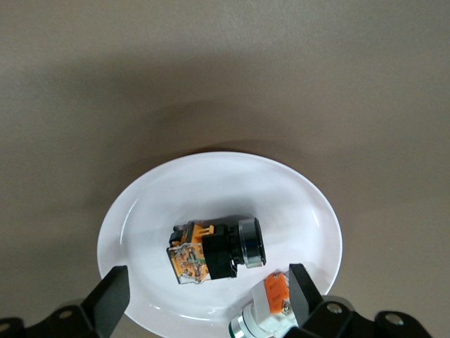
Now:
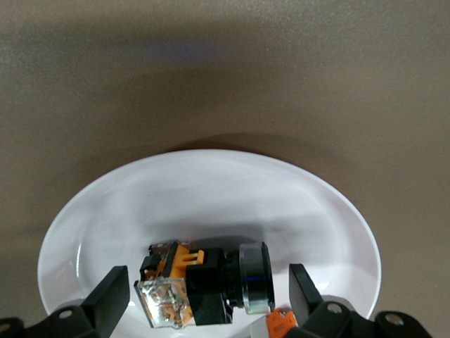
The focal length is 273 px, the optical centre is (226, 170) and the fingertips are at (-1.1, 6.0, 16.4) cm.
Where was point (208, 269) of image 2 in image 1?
[217, 236]
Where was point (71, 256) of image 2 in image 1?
[117, 237]
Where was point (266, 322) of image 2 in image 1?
[263, 284]
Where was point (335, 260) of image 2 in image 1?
[308, 226]
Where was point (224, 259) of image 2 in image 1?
[228, 231]
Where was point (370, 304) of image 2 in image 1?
[338, 260]
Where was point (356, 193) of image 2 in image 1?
[320, 178]
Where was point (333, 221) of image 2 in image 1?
[304, 198]
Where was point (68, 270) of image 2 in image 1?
[115, 247]
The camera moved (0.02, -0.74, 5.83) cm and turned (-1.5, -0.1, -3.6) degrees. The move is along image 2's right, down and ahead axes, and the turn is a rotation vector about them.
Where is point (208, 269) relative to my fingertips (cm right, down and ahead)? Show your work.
Same point in image 1: (217, 236)
Lens distortion: small
Corrected for the turn = (217, 236) rotated by (1.5, 0.1, 3.6) degrees = (214, 228)
Disparity in y = 228 − 269 = -41 px
Pixels from centre = 228 − 170 = 58 px
Depth = (focal length × move down − pixels from centre × move ahead) / disparity = (273 × (-0.74) − 58 × 5.83) / (-41) = (-202.02 − 338.14) / (-41) = -540.16 / (-41) = 13.2 cm
Right of the camera = (x − centre x) × depth / focal length = (208 − 226) × 13.2 / 273 = -0.9 cm
Down from the camera = (y − centre y) × depth / focal length = (269 − 170) × 13.2 / 273 = 4.8 cm
From the fingertips = (right, down, depth) − fingertips = (-0.9, 4.8, 13.2) − (-1.1, 6.0, 16.4) = (0.2, -1.2, -3.2) cm
Is that point where the fingertips would close? maybe
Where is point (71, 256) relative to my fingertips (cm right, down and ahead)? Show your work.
Same point in image 1: (117, 237)
Lens distortion: small
Corrected for the turn = (117, 237) rotated by (1.5, 0.1, 3.6) degrees = (114, 223)
Disparity in x = 114 − 71 = 43 px
Pixels from centre = 114 − 226 = -112 px
Depth = (focal length × move right − pixels from centre × move ahead) / disparity = (273 × 0.02 − (-112) × 5.83) / 43 = (5.46 − (-652.96)) / 43 = 658.42 / 43 = 15.3 cm
Right of the camera = (x − centre x) × depth / focal length = (71 − 226) × 15.3 / 273 = -8.7 cm
Down from the camera = (y − centre y) × depth / focal length = (256 − 170) × 15.3 / 273 = 4.8 cm
From the fingertips = (right, down, depth) − fingertips = (-8.7, 4.8, 15.3) − (-1.1, 6.0, 16.4) = (-7.6, -1.2, -1.1) cm
Is that point where the fingertips would close? no
